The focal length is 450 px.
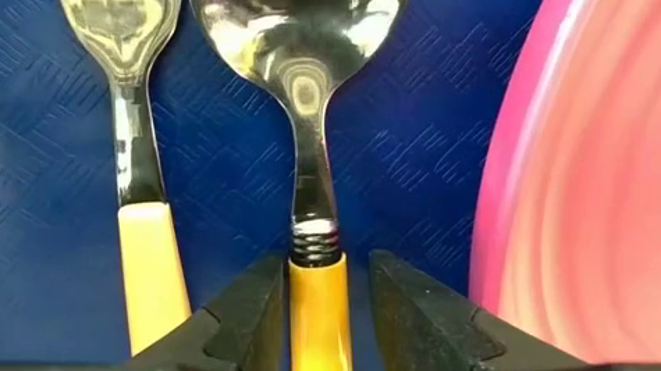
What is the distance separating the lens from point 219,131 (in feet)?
0.315

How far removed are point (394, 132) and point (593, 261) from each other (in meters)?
0.058

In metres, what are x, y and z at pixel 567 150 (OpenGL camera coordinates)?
(0.049, 0.007, -0.098)

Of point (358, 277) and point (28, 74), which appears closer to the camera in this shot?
point (28, 74)

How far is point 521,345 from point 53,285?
97 mm

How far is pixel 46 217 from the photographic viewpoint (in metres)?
0.094

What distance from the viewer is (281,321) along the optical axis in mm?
93

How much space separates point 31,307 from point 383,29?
10.1 cm

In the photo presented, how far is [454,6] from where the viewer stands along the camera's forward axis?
0.098 metres

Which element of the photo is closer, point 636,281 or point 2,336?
point 2,336

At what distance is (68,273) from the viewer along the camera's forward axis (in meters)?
0.099

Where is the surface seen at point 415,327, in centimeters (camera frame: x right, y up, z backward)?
(1.4, -2.4, -7.9)

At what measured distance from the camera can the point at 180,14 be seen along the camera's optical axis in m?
0.087

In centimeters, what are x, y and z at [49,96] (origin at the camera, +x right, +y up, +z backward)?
(-5.7, 1.8, -8.6)

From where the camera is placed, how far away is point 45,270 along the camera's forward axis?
9.7 cm

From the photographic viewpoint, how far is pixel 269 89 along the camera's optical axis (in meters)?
0.090

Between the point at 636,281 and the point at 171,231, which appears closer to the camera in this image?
the point at 171,231

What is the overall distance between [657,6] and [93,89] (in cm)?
11.4

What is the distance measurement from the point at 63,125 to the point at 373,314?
0.082 metres

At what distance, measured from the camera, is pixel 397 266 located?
97mm

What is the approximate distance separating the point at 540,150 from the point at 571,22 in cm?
2.4
